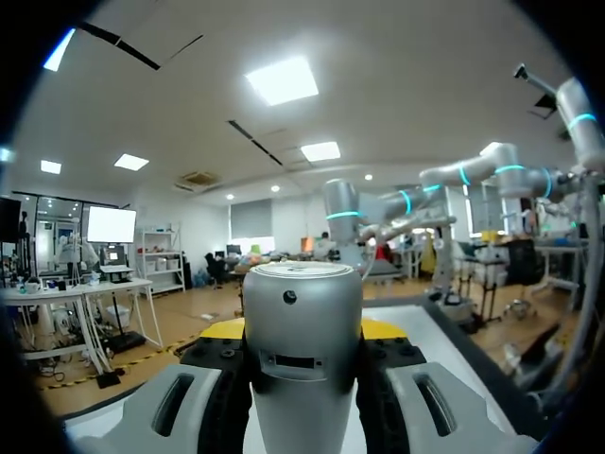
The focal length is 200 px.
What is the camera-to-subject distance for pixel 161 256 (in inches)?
155.35

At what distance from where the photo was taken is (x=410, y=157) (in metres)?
3.50

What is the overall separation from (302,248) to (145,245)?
4.05 metres

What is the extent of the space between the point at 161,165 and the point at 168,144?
85.2cm

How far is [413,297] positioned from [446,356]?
486 mm

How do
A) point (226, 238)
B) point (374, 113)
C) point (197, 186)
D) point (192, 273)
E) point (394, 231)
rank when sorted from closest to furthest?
point (394, 231) < point (374, 113) < point (197, 186) < point (192, 273) < point (226, 238)

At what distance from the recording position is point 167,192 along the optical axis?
14.012 ft

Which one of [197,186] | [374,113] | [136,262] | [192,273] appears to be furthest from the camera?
[192,273]

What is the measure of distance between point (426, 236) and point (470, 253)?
2.17 m

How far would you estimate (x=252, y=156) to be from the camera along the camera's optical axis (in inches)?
130.29

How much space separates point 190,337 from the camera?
185.0cm

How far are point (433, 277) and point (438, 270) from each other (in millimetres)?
94

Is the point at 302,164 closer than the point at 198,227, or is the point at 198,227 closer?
the point at 302,164

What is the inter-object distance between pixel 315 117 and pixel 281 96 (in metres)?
0.68

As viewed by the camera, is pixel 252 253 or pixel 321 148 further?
pixel 321 148

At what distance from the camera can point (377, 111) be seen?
2141 mm

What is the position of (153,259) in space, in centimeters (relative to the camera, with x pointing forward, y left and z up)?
(373.4, 366.3, -61.6)

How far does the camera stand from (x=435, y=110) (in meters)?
1.89

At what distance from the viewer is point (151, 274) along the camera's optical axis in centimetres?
356.5

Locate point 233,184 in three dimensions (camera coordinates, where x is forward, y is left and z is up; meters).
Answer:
(4.518, 1.789, 1.183)

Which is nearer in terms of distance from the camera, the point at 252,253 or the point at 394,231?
the point at 394,231

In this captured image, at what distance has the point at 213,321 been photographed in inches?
96.85

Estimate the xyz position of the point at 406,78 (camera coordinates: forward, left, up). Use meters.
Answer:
(1.458, -1.054, 1.651)
